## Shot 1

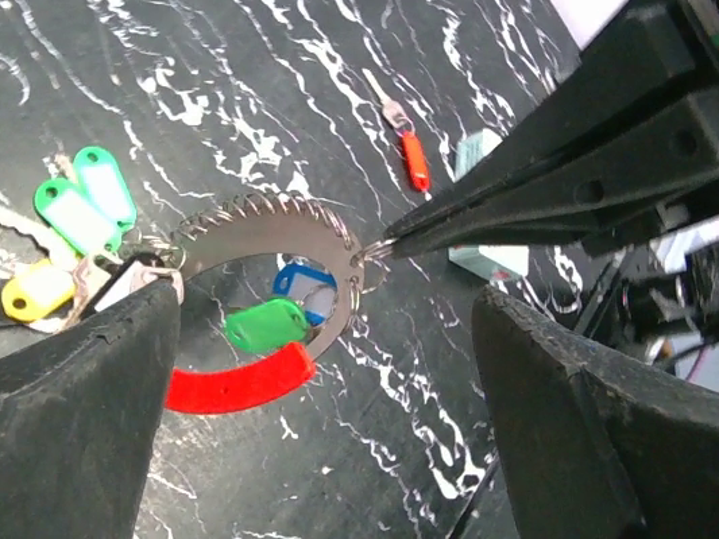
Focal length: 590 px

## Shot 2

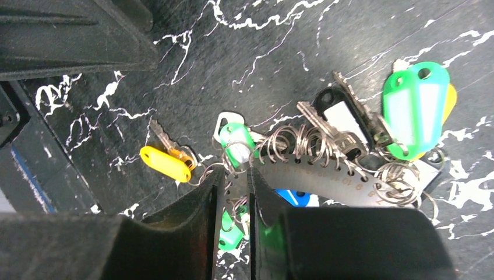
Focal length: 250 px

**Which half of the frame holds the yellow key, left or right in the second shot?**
Left.

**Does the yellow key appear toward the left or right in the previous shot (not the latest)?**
Left.

